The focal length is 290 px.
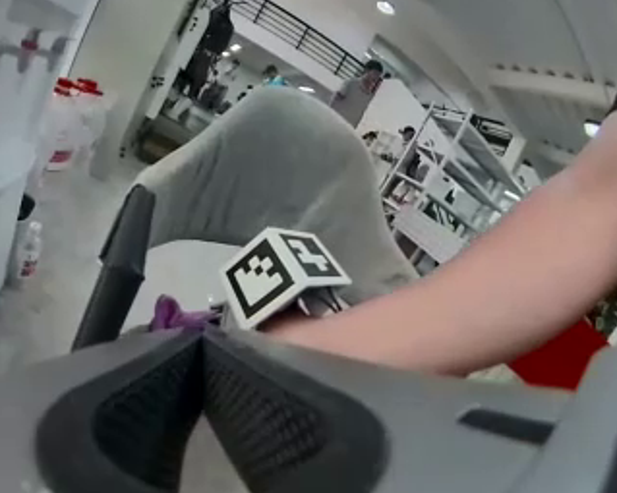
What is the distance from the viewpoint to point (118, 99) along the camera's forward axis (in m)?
1.13

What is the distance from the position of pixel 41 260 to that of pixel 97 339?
0.94m

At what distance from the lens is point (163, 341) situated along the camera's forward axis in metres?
0.09

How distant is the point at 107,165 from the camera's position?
127.6cm

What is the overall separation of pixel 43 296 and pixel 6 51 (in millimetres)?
729

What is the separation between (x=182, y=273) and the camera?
122.7 centimetres

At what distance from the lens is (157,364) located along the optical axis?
79mm

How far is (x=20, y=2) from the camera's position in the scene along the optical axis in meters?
0.15

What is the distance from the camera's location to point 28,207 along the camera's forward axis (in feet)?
1.90

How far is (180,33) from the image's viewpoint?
135.7cm

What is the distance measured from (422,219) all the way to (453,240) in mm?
442

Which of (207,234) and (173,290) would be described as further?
(173,290)

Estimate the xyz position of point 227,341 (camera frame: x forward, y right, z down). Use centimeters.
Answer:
(10.2, -2.7, 3.5)

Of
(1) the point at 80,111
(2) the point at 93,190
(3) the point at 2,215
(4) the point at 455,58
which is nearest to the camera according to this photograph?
(3) the point at 2,215

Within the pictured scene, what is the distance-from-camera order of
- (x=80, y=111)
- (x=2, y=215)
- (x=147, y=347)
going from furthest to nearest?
1. (x=80, y=111)
2. (x=2, y=215)
3. (x=147, y=347)

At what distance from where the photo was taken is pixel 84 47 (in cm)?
92.3

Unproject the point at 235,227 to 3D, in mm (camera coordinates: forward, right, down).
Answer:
(459, -115, -29)

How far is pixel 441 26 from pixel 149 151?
3.49 m

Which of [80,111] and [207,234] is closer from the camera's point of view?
[207,234]

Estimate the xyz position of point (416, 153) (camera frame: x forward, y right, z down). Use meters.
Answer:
(3.708, 1.410, -1.113)

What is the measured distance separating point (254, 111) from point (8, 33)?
0.35 m

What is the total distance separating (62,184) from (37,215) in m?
0.24

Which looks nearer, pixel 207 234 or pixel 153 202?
pixel 153 202
